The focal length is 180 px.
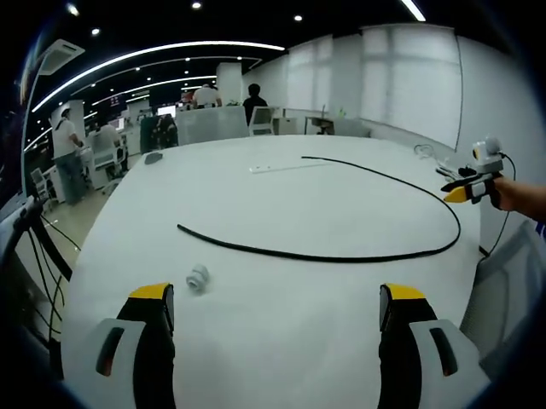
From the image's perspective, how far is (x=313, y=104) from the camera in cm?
341.0

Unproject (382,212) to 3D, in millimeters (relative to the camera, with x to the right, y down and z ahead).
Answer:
(238, 14, 353)

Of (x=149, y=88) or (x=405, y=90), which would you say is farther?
(x=149, y=88)

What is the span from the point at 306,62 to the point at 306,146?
3.766 m

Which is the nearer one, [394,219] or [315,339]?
[315,339]

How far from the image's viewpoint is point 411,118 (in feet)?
5.838

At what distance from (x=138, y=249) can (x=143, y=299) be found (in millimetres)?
226

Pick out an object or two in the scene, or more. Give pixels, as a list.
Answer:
- cable gland (197, 278)

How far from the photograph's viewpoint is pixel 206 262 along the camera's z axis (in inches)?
8.90

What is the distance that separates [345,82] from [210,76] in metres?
4.645

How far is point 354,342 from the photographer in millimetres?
133

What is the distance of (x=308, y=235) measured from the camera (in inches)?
11.22

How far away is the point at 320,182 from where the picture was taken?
1.556ft

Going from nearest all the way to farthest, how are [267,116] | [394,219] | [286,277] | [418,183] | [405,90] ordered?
[286,277], [394,219], [418,183], [405,90], [267,116]

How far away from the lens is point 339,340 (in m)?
0.138

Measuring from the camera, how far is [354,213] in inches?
13.62

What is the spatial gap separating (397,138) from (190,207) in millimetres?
2833

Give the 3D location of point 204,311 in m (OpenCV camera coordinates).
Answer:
(-0.079, 0.116, 0.163)
